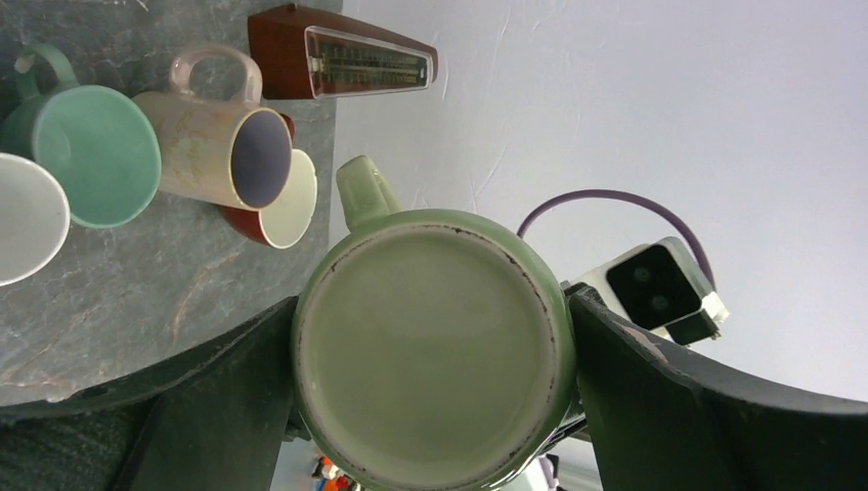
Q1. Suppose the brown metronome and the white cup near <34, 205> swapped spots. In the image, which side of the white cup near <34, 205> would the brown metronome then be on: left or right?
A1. left

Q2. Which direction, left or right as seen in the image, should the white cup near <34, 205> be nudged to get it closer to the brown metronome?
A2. right

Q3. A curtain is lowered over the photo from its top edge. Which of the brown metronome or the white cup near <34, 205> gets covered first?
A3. the brown metronome

